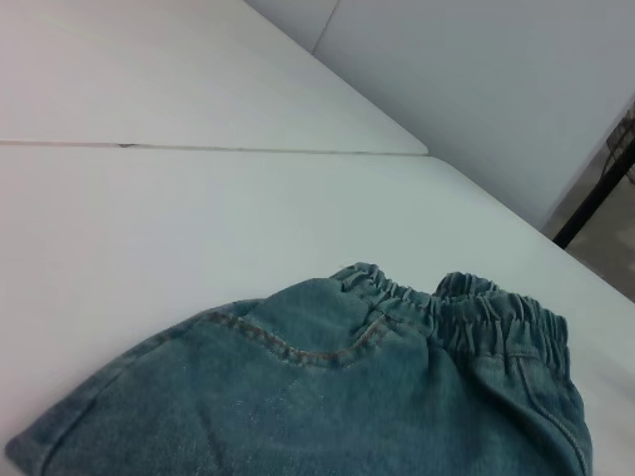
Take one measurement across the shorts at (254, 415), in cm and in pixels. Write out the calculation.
True size ≈ 24.5 cm
Endpoints: (41, 415), (584, 415)
Apparent size = 584 − 41 = 543 px
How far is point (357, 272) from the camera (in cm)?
42.1
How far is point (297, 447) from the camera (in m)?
0.30
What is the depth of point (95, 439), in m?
0.27
